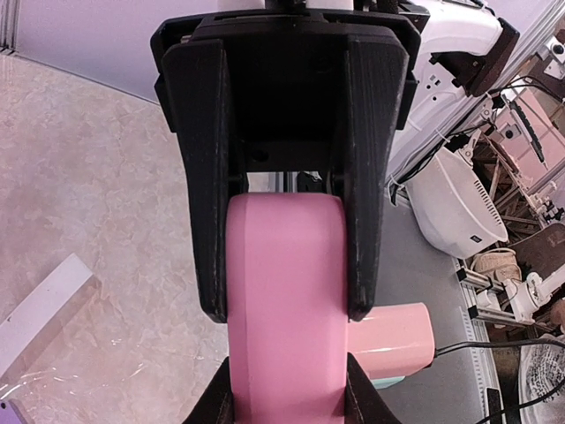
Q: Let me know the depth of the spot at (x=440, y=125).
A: 65.2 centimetres.
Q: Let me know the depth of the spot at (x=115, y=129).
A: 45.5 centimetres.
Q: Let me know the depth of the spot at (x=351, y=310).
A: 7.3 centimetres.
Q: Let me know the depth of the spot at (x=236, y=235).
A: 7.6 centimetres.
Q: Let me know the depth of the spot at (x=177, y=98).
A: 7.9 centimetres.
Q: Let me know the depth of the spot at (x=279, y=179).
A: 58.8 centimetres.
